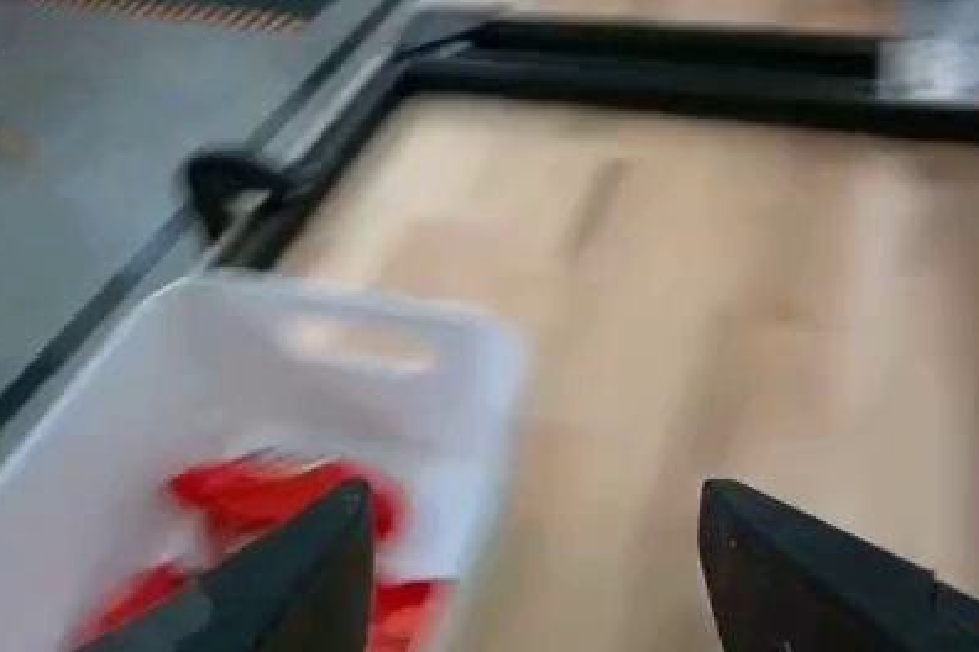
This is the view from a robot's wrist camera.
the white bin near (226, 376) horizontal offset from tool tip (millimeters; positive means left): 104
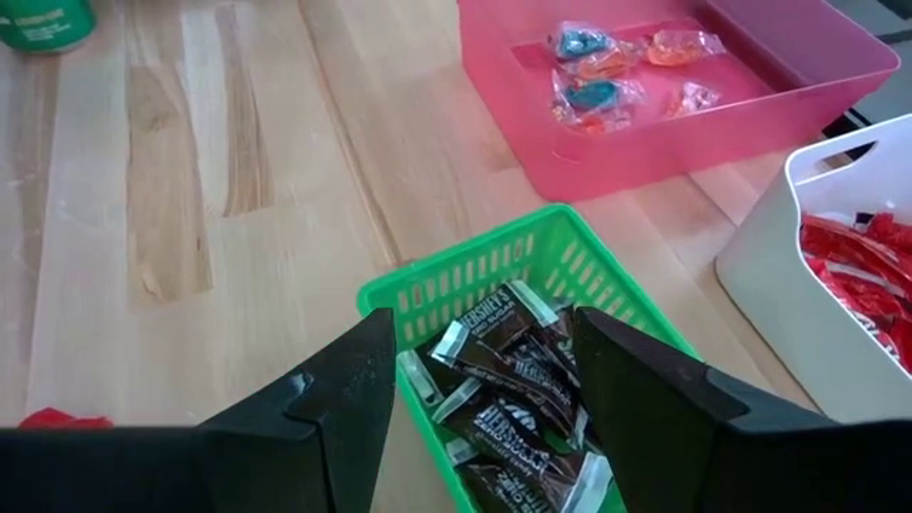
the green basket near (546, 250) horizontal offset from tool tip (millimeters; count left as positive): -37
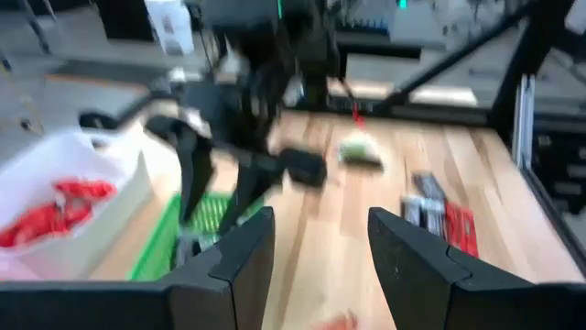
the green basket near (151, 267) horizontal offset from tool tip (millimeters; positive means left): 157
